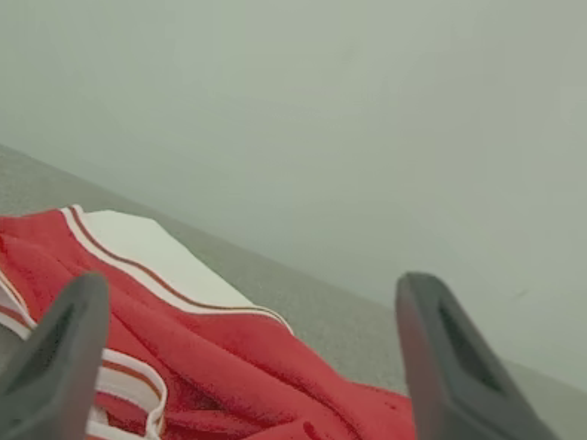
[request] Compared with the spot at pixel (556, 204), is the spot at pixel (58, 182) farther from the camera?
[reply] no
[request] distance from the spot at pixel (58, 182) to the spot at pixel (137, 353)? Use a full sentence.
[reply] The distance separating the spot at pixel (58, 182) and the spot at pixel (137, 353) is roughly 22.4 centimeters.
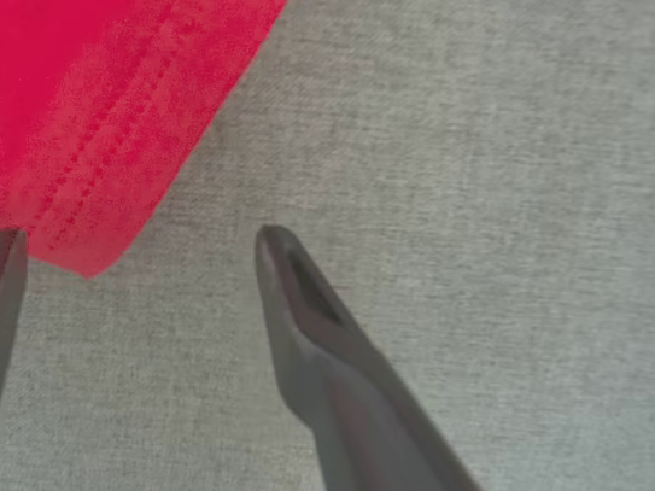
[request] Compared with the spot at pixel (489, 252), is the spot at pixel (333, 52) farther from the camera?
[reply] no
[request] distance from the spot at pixel (317, 285) to the spot at pixel (198, 465)? Use a full sentence.
[reply] The distance separating the spot at pixel (317, 285) and the spot at pixel (198, 465) is roughly 8.3 centimeters.
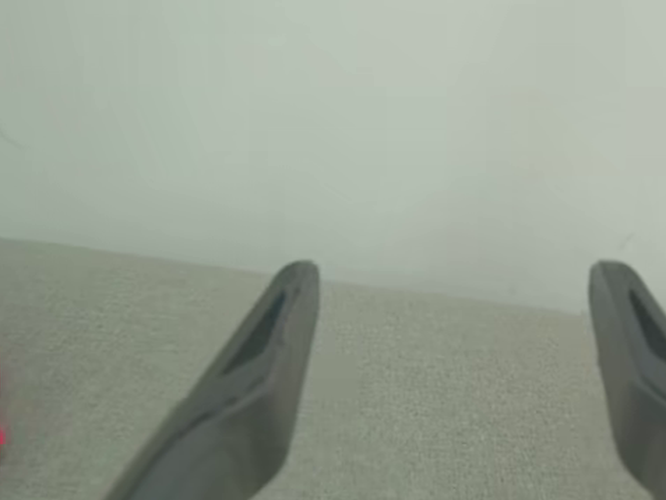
[request] Compared with the spot at pixel (543, 499), is the spot at pixel (10, 356) farther from the camera?
[reply] yes
[request] distance from the spot at pixel (467, 143) to the spot at pixel (462, 239)? Use a full sentence.
[reply] The distance separating the spot at pixel (467, 143) and the spot at pixel (462, 239) is roughly 9.0 centimeters.
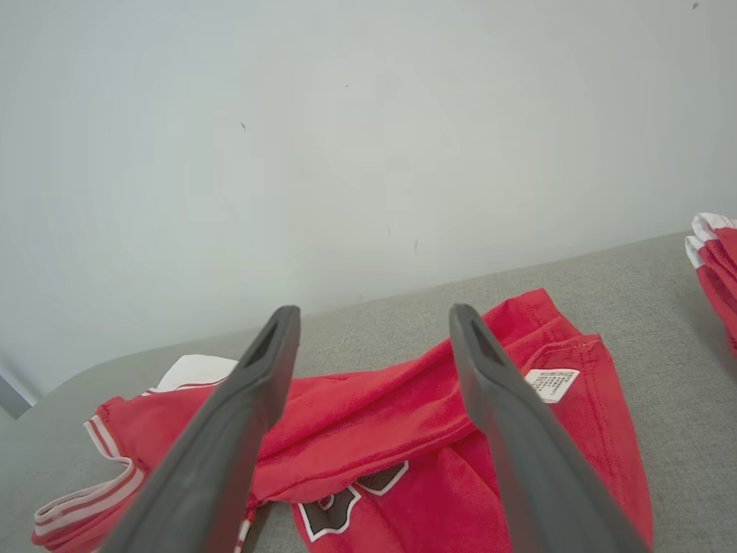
[request] Compared with the spot at pixel (575, 374), is the spot at pixel (369, 107) farther from the camera?
[reply] yes
[request] distance from the spot at pixel (479, 355) to the spot at pixel (447, 296)? Use a full sentence.
[reply] The distance separating the spot at pixel (479, 355) and the spot at pixel (447, 296) is roughly 30.9 centimeters.
